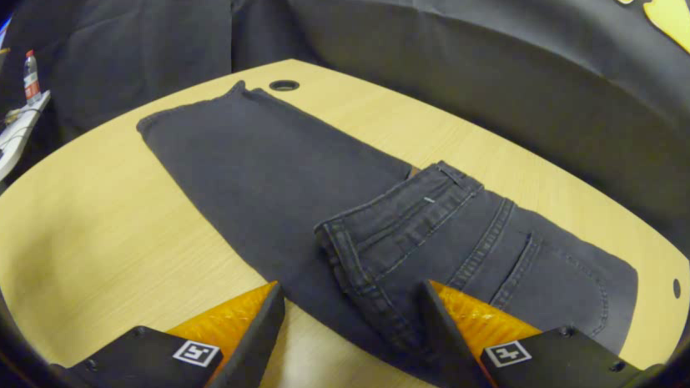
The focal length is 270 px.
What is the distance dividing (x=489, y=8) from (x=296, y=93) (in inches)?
13.71

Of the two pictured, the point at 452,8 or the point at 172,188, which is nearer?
the point at 172,188

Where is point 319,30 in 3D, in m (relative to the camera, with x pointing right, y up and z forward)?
(-0.059, 0.403, 0.480)

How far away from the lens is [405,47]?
1.299 ft

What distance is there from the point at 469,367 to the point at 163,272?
20.7 cm

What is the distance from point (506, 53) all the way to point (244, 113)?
39.5 centimetres

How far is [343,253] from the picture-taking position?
0.582ft

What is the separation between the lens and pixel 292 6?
0.488 meters

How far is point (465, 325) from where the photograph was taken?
0.100 metres

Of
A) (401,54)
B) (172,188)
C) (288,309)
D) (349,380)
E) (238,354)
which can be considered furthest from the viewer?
(401,54)

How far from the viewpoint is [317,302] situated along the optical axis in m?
0.164

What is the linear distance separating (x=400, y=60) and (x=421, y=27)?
8.4 cm

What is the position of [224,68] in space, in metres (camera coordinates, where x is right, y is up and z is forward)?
(-0.372, 0.421, 0.665)

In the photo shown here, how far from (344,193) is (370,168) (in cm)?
4.7

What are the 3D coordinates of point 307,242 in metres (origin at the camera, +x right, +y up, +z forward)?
(-0.028, -0.042, 0.198)

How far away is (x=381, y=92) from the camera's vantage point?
1.427 feet

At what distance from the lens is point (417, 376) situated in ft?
0.413

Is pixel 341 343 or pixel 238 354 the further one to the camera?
pixel 341 343

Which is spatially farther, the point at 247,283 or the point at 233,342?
the point at 247,283

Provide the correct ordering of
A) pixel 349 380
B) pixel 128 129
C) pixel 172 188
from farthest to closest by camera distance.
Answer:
1. pixel 128 129
2. pixel 172 188
3. pixel 349 380

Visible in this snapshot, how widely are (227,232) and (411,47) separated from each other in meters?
0.431

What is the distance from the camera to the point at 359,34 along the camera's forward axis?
434 mm

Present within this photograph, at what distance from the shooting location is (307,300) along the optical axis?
16.5cm
